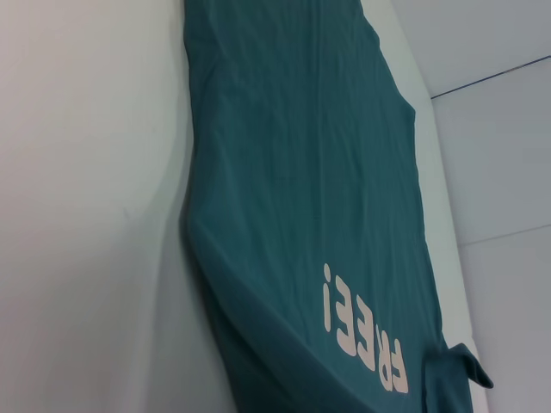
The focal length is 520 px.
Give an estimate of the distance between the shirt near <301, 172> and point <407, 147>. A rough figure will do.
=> ~434 mm
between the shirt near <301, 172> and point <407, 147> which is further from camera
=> point <407, 147>
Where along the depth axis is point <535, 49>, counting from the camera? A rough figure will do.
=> ~1086 mm
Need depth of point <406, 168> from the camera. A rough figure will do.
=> ~723 mm
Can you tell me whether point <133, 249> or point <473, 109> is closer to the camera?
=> point <133, 249>
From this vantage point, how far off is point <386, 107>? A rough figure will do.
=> ~707 mm
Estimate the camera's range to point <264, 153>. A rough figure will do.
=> ~317 mm
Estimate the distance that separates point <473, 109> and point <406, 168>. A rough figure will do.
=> ~517 mm
